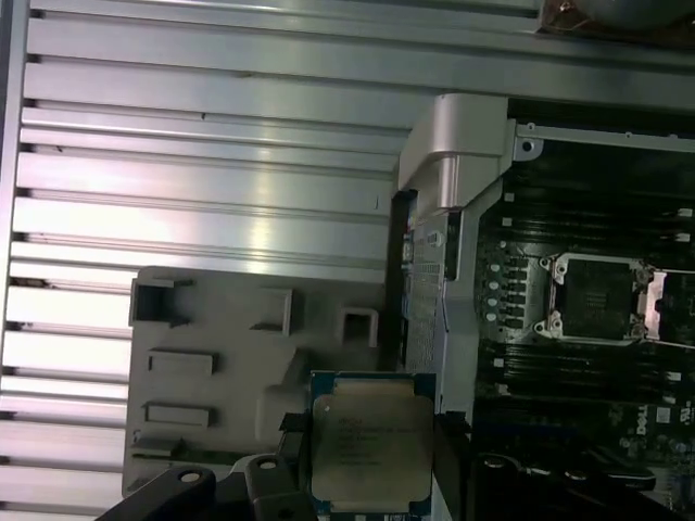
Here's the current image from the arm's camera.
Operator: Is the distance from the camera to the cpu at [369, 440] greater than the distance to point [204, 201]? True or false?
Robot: False
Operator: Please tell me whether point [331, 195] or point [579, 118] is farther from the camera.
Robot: Point [331, 195]
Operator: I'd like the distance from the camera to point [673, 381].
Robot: Approximately 355 mm
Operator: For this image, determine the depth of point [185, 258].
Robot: Approximately 374 mm
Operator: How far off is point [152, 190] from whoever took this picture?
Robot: Approximately 373 mm
